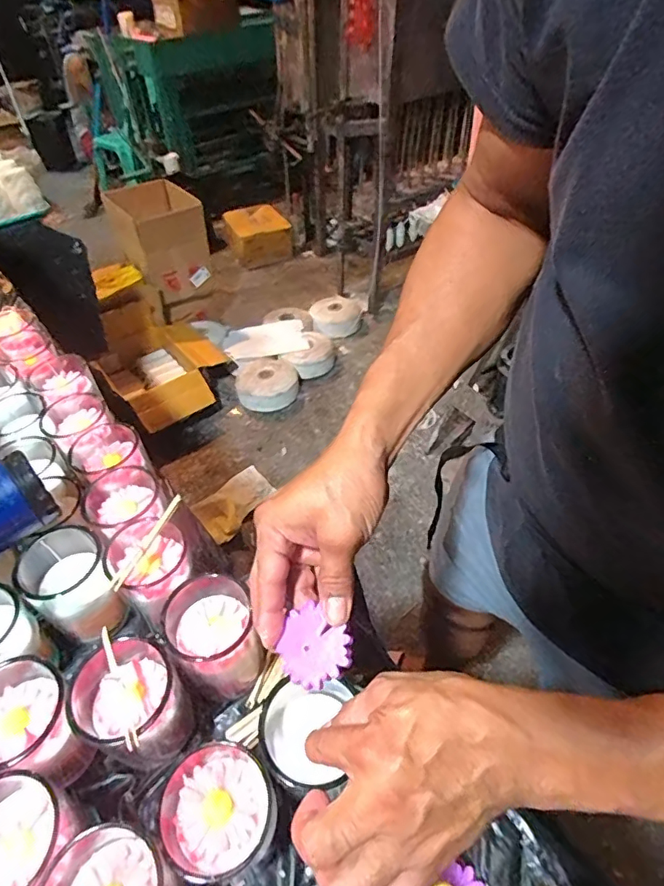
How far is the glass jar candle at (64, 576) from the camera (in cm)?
46.9
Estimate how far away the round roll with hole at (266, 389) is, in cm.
184.2
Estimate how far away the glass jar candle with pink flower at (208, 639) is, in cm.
43.8
